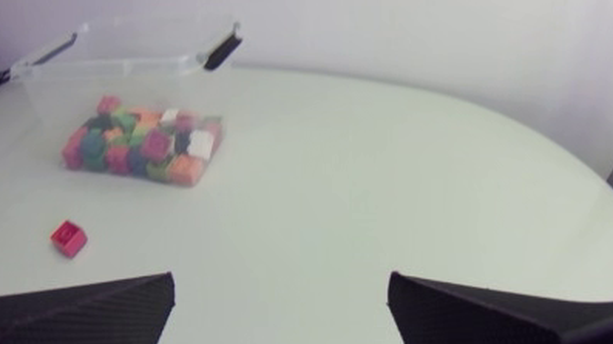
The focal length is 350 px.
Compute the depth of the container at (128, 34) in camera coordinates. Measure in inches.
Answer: 18.2 in or so.
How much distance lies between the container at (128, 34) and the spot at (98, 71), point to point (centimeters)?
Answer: Looks like 20.2 cm.
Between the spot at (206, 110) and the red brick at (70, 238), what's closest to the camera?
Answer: The red brick at (70, 238) is the nearer one.
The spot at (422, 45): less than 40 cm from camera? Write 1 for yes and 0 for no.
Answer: 0
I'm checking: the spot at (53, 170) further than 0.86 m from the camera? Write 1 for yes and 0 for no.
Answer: 0
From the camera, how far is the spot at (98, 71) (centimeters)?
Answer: I'd say 30.2 cm.
